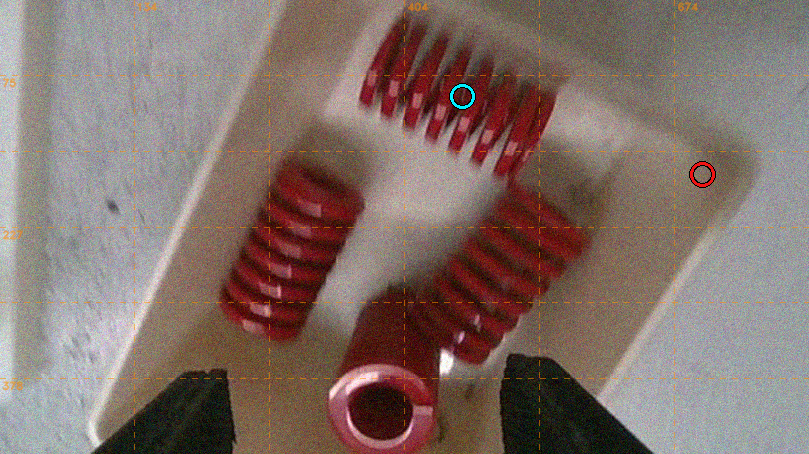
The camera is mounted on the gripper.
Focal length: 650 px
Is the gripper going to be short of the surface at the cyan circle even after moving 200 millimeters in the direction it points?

No.

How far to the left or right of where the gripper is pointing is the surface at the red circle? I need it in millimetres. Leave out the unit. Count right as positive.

83

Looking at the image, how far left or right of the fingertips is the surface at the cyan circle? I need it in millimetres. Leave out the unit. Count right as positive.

30

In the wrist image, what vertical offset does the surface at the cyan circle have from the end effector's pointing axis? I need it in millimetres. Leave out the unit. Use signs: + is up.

8

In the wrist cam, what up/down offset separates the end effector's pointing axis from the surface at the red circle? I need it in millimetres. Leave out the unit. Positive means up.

2

